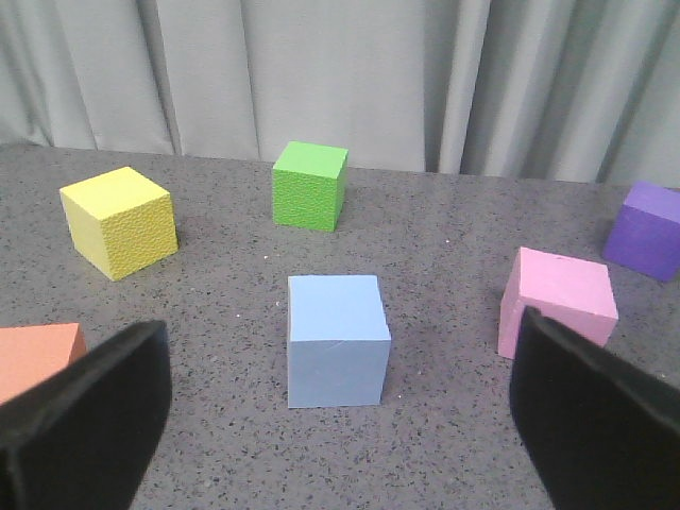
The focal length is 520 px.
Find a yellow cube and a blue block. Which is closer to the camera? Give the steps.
Yellow cube: pixel (119, 213), depth ≈ 39.6 cm
Blue block: pixel (338, 334), depth ≈ 30.6 cm
Depths: 30.6 < 39.6
Closer to the camera: blue block
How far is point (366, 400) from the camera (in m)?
0.34
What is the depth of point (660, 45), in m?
0.57
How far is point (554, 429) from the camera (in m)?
0.09
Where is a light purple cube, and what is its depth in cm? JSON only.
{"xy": [643, 243], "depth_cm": 46.7}
